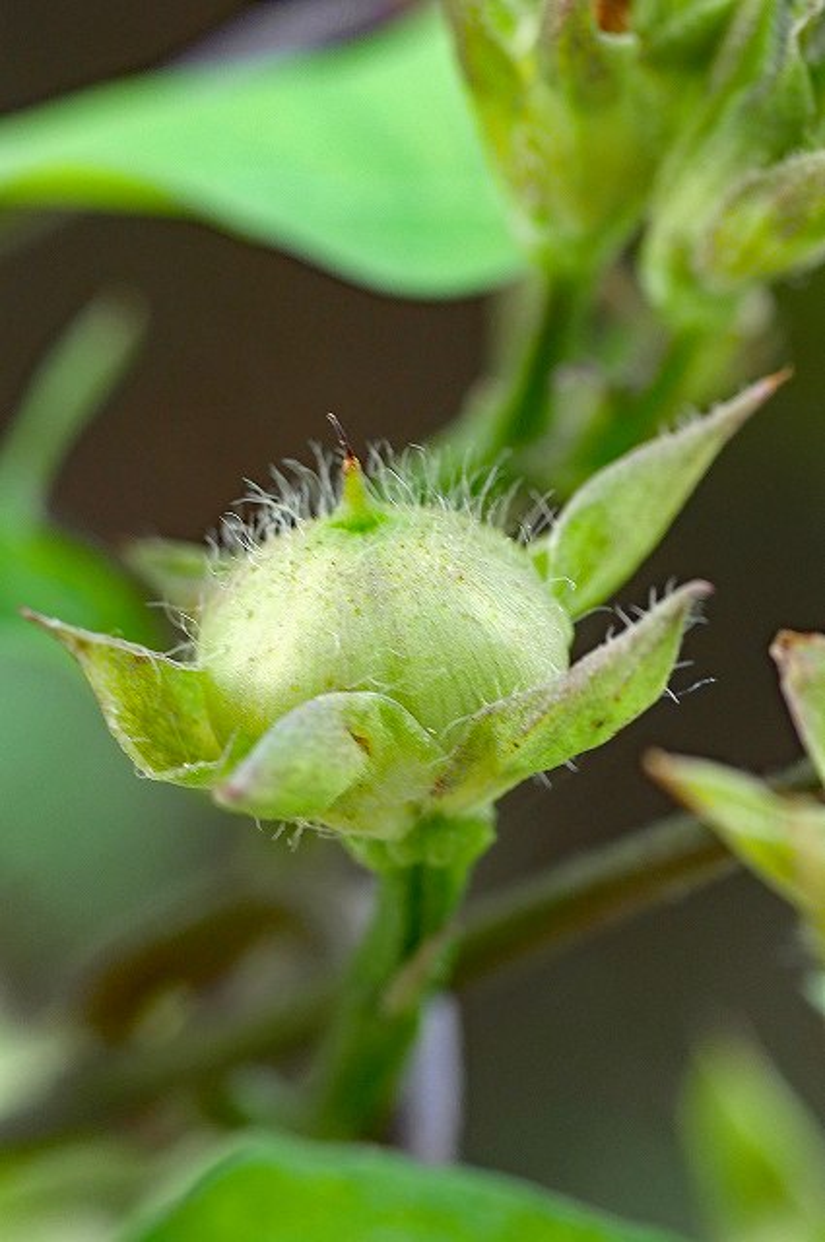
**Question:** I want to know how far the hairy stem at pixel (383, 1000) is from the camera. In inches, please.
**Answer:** Somewhere near 3 in.

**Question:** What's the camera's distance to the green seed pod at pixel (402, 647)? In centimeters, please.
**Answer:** It's about 6 cm away.

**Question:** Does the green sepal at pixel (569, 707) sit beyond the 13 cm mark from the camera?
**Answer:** no

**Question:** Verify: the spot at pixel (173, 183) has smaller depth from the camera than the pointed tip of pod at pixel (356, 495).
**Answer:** no

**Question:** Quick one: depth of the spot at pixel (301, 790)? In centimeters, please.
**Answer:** Estimated at 6 cm.

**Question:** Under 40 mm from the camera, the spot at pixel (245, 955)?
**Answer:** no

